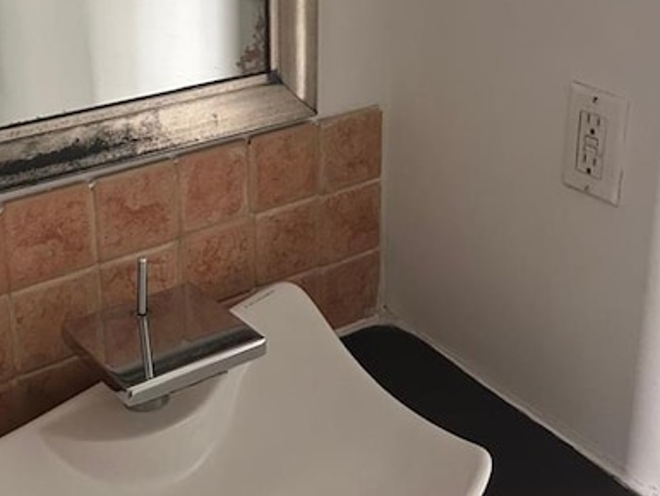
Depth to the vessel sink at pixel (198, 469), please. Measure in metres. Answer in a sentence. The vessel sink at pixel (198, 469) lies at roughly 1.43 meters from the camera.
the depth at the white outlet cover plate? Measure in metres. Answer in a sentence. From where the picture was taken, the white outlet cover plate is about 1.36 meters away.
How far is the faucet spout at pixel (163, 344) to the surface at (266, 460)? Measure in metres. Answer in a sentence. The straight-line distance between the faucet spout at pixel (163, 344) and the surface at (266, 460) is 0.16 meters.
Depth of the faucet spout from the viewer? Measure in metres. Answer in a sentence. From where the picture was taken, the faucet spout is about 1.40 meters away.
